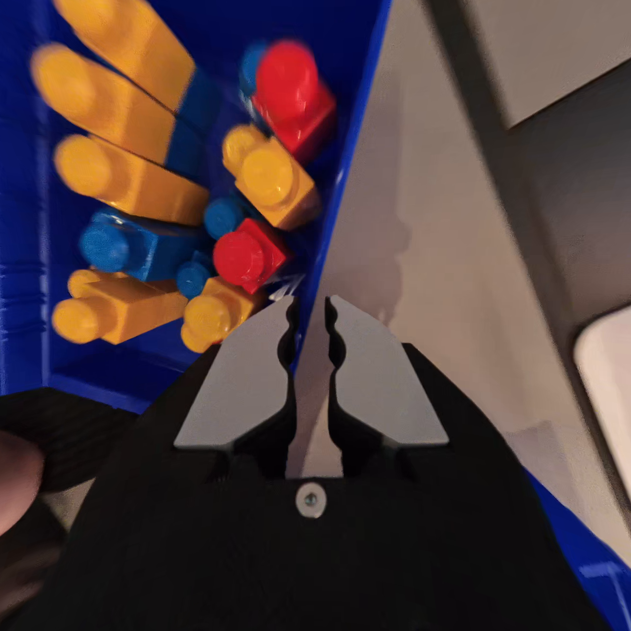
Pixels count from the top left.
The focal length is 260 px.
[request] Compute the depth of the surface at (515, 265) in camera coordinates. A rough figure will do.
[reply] It's 21 cm away.
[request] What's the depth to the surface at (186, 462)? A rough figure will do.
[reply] Approximately 6 cm.
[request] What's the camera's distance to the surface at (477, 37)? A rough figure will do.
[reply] About 18 cm from the camera.
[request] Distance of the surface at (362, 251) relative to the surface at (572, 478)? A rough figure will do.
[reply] Approximately 29 cm.
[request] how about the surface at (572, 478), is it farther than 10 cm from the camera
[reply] Yes
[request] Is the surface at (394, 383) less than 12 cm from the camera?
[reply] Yes
